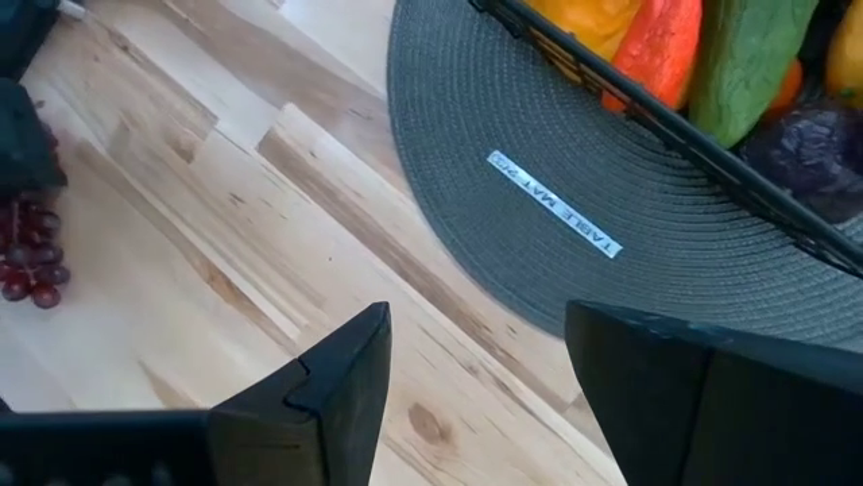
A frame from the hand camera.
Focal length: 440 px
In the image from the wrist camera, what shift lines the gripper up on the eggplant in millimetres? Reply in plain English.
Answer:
Adjust 145 mm to the right and 28 mm up.
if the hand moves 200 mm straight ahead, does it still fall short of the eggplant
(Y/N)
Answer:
N
